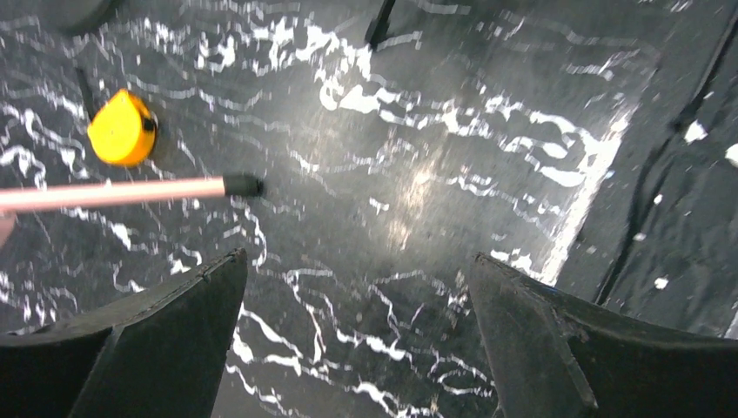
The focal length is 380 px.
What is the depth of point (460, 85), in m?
0.275
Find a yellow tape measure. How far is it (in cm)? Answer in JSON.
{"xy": [121, 130], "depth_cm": 33.5}
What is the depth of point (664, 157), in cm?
24.0
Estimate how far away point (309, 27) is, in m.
0.315
